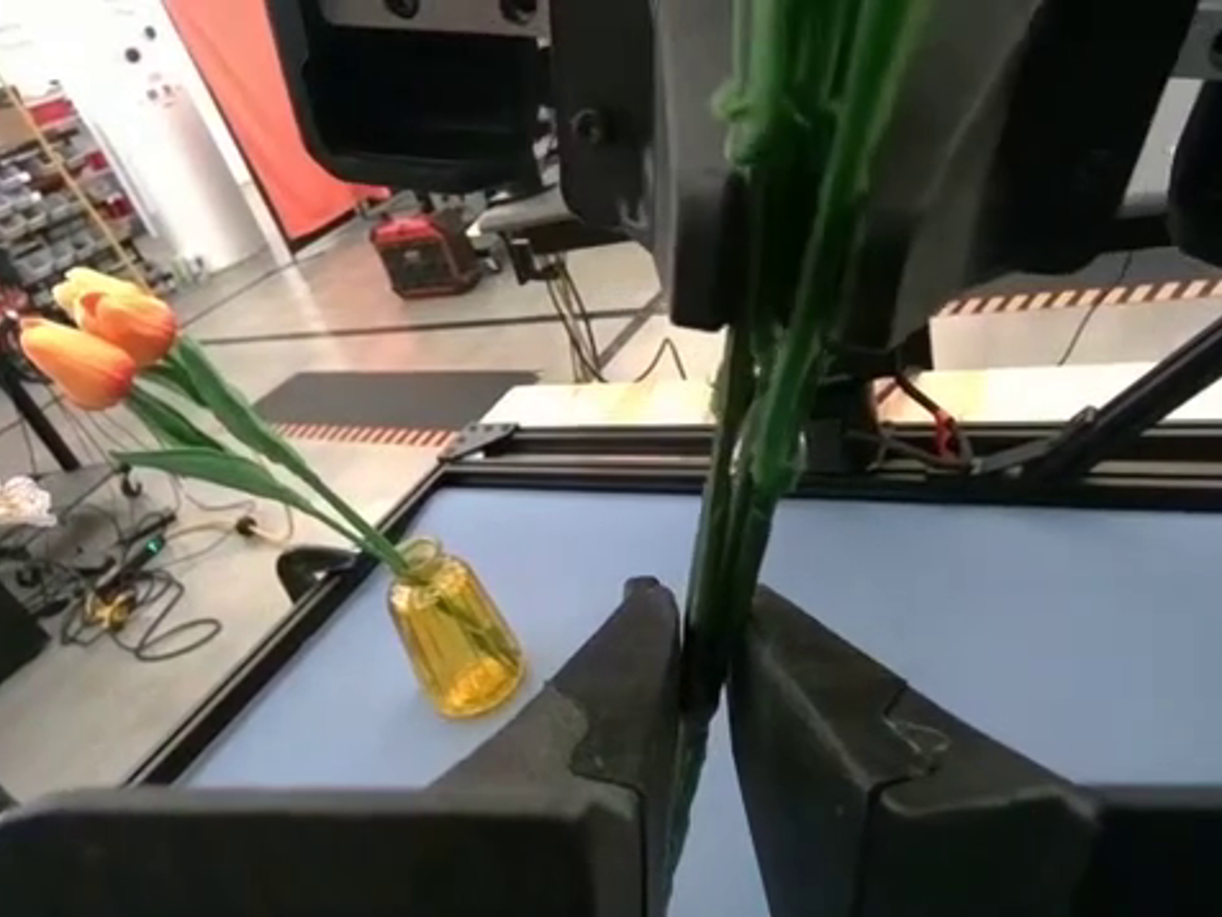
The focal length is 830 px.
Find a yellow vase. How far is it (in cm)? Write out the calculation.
Pixel: (460, 643)
Edge pixels: (408, 542), (491, 707)
Apparent size = sqrt((491 - 408)^2 + (707 - 542)^2) = 185 px
True size ≈ 11.5 cm
Distance from the camera = focal length * true size / apparent size = 830 * 11.5 / 185 = 51.6 cm
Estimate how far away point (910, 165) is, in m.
0.07
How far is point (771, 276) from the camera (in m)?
0.07
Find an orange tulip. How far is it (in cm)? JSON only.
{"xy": [86, 363], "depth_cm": 34.9}
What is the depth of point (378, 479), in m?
2.74
